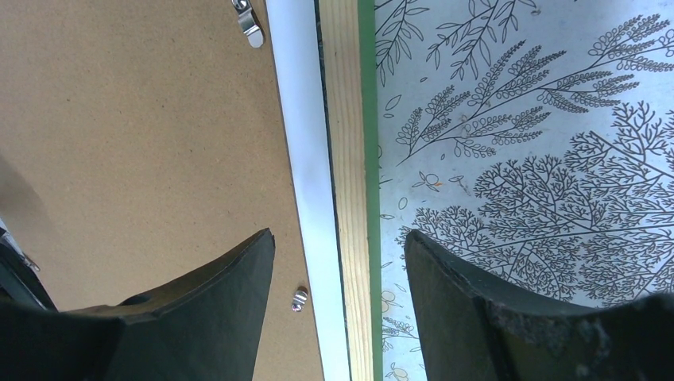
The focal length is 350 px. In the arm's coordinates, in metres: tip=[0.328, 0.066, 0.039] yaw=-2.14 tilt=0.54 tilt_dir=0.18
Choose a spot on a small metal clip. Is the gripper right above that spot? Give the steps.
Small metal clip: pixel (249, 25)
Where the gripper would land: (358, 208)
Error right in the image ≈ -0.050 m
Error up in the image ≈ 0.082 m
Image right, in the arm's axes = (cos(yaw), sin(yaw)) = (cos(-2.14), sin(-2.14)) = (-0.539, -0.842)
Image up, in the arm's axes = (-sin(yaw), cos(yaw)) = (0.842, -0.539)
Move = error right × image right + error up × image up = -0.050 × (-0.539, -0.842) + 0.082 × (0.842, -0.539) = (0.096, -0.002) m
Target = tip + move = (0.328, 0.066) + (0.096, -0.002) = (0.424, 0.064) m
Length of the move = √(0.096² + (-0.002)²) = 0.096 m
Lined up (within 0.02 m)? 0.096 ≥ 0.02, so no
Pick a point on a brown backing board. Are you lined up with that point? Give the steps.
Brown backing board: pixel (146, 168)
Where the gripper would land: (358, 208)
Error right in the image ≈ -0.134 m
Error up in the image ≈ 0.003 m
Image right, in the arm's axes = (cos(yaw), sin(yaw)) = (cos(-2.14), sin(-2.14)) = (-0.539, -0.842)
Image up, in the arm's axes = (-sin(yaw), cos(yaw)) = (0.842, -0.539)
Move = error right × image right + error up × image up = -0.134 × (-0.539, -0.842) + 0.003 × (0.842, -0.539) = (0.075, 0.111) m
Target = tip + move = (0.328, 0.066) + (0.075, 0.111) = (0.403, 0.177) m
Length of the move = √(0.075² + 0.111²) = 0.134 m
Lined up (within 0.02 m)? 0.134 ≥ 0.02, so no
